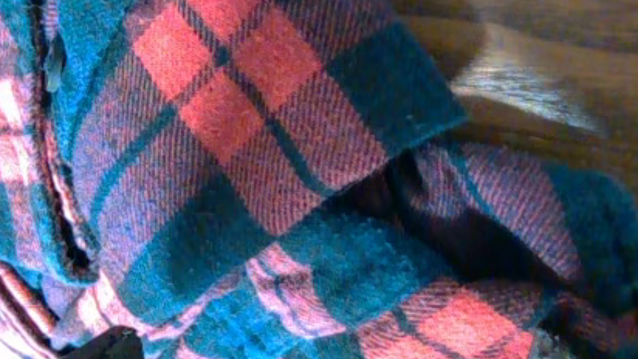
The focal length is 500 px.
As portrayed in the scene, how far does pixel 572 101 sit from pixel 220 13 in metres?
0.066

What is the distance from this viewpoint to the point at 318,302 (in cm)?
10.9

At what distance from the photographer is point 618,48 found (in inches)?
3.36

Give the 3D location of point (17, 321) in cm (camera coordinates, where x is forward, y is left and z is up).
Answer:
(16.6, 9.9, -4.7)

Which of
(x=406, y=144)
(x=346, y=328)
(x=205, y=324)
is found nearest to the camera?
(x=406, y=144)

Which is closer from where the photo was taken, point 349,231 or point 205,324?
point 349,231

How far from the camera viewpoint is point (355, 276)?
0.334 feet

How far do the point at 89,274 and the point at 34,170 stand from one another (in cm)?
2.9

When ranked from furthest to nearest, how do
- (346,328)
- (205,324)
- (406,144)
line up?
(205,324), (346,328), (406,144)

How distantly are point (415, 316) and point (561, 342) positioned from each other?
0.027 metres

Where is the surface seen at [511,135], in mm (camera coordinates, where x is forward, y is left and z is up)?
(101, -39, 9)

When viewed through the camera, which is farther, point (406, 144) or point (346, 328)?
point (346, 328)

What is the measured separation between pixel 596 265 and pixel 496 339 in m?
0.022

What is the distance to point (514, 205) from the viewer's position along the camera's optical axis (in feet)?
0.297

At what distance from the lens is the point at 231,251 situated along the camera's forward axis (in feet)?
0.319

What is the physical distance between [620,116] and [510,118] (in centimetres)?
1.9

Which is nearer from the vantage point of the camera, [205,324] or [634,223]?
[634,223]

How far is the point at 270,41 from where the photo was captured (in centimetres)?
8.7

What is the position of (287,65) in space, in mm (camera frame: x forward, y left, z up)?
(87, 5, 20)

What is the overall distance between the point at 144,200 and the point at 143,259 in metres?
0.013

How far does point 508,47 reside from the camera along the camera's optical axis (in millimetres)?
95

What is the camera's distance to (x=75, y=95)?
4.20 inches

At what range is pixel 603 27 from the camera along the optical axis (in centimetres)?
8.5
